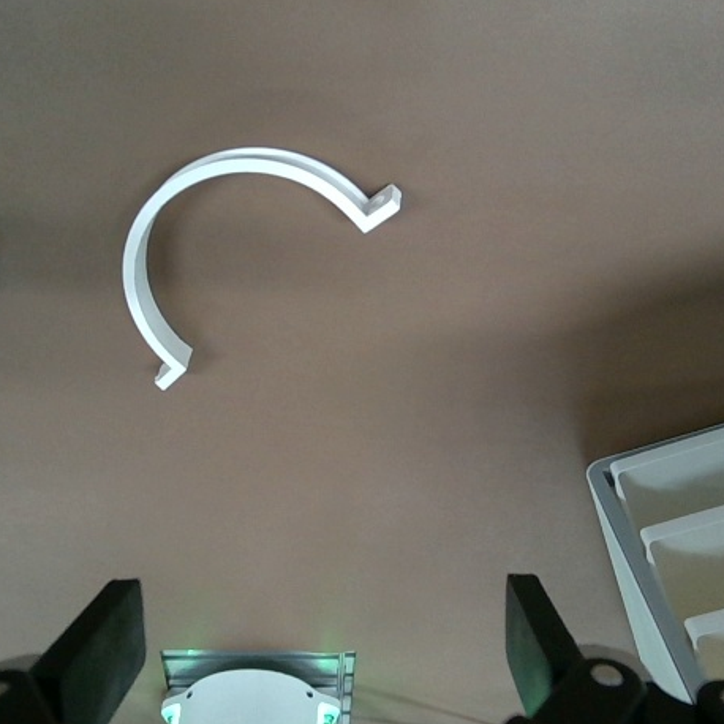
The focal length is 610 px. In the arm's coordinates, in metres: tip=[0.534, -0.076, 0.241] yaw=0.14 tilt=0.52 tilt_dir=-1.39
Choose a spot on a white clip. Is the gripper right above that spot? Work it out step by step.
White clip: pixel (293, 166)
Spot straight below the gripper: (336, 229)
Error right in the image ~ -0.021 m
Error up in the image ~ 0.043 m
Image right, in the arm's axes = (cos(yaw), sin(yaw)) = (cos(0.14), sin(0.14)) = (0.990, 0.140)
Image up, in the arm's axes = (-sin(yaw), cos(yaw)) = (-0.140, 0.990)
Move = error right * image right + error up * image up = -0.021 * (0.990, 0.140) + 0.043 * (-0.140, 0.990) = (-0.027, 0.040) m
Goal = tip + move = (0.534, -0.076) + (-0.027, 0.040) = (0.507, -0.036) m
Distance to move = sqrt((-0.027)**2 + 0.040**2) = 0.048 m
Lined up (within 0.02 m)? 0.048 >= 0.02, so no
